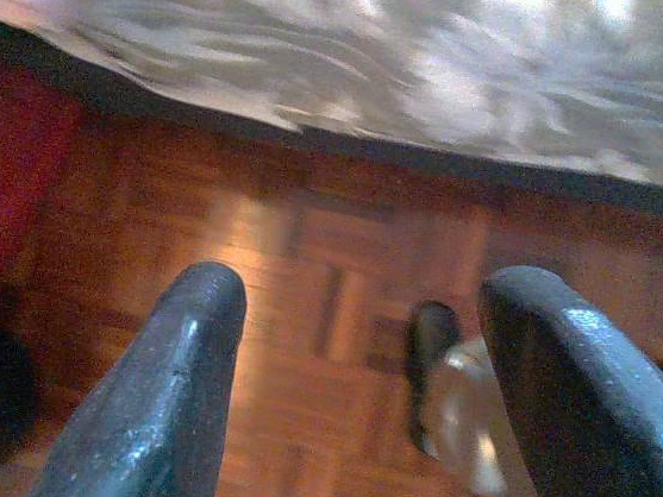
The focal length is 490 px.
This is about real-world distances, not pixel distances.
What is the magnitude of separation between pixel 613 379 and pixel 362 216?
0.621m

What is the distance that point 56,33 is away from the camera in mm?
410

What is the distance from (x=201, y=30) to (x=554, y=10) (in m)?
0.255

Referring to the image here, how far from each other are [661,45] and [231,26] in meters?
0.293

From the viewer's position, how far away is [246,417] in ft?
2.175

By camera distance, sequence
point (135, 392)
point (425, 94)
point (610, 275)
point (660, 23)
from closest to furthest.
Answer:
1. point (135, 392)
2. point (660, 23)
3. point (425, 94)
4. point (610, 275)

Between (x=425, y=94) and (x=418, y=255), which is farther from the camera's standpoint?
(x=418, y=255)

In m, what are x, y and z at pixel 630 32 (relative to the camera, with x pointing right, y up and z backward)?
(0.183, 0.133, -0.297)

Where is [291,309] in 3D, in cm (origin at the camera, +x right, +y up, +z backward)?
(-5.9, -8.7, -67.4)

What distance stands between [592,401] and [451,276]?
61.8 cm

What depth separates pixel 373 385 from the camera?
658 millimetres

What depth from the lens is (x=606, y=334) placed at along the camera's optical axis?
0.070 meters

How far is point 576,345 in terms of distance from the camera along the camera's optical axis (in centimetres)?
6.8

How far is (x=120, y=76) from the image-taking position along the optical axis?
52.0cm

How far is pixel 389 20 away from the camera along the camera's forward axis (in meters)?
0.323

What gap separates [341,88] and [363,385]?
411mm

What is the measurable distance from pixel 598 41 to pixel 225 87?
12.31 inches

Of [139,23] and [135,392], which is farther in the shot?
[139,23]

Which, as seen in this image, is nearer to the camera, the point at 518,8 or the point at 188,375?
the point at 188,375

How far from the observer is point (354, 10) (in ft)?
1.048

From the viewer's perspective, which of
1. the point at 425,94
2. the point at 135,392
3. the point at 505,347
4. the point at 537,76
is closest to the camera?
the point at 135,392

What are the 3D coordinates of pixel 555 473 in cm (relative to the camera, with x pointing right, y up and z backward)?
(3.4, -3.4, -7.1)

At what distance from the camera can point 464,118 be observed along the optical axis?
0.412 meters
